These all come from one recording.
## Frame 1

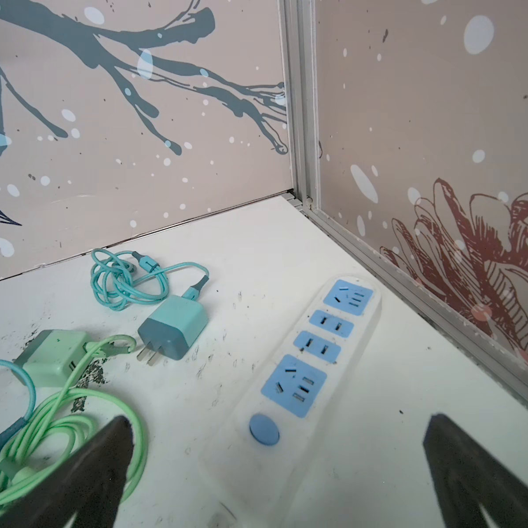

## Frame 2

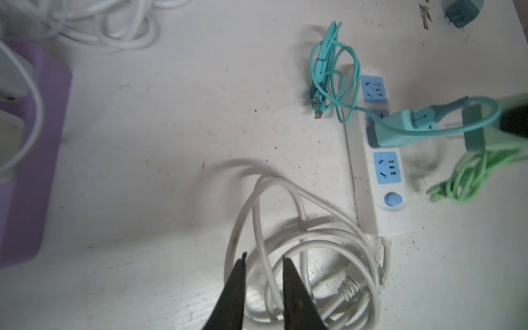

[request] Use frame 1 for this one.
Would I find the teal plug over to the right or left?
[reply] left
